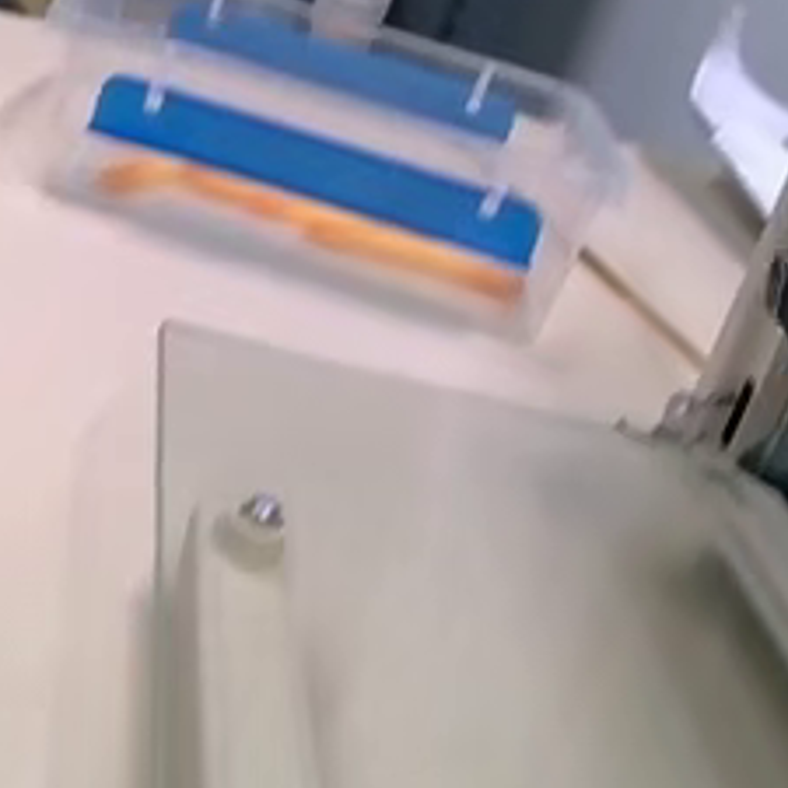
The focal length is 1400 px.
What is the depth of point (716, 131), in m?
0.74
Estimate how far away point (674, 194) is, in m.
0.71
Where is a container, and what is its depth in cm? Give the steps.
Location: (404, 169)
Opposite edges: (67, 64), (589, 227)
Size in the image = sqrt((589 - 67)**2 + (227 - 64)**2) = 547 px
Real size ~ 18.0 cm
Distance from the camera = focal length * real size / size in the image = 1400 * 18.0 / 547 = 46.1 cm
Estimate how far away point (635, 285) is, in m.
0.57
